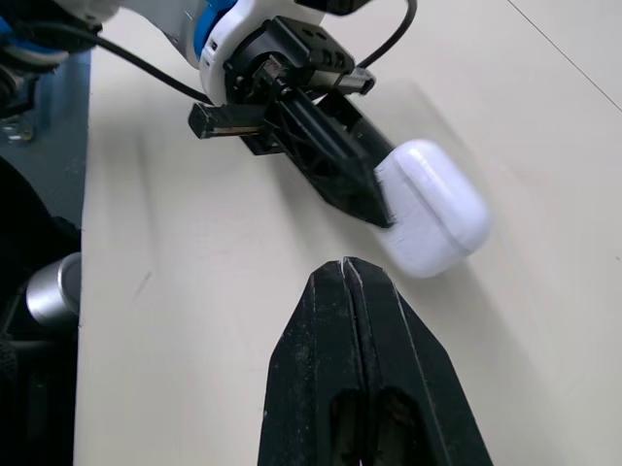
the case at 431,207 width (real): 1.5 inches
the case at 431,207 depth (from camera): 5.4 inches
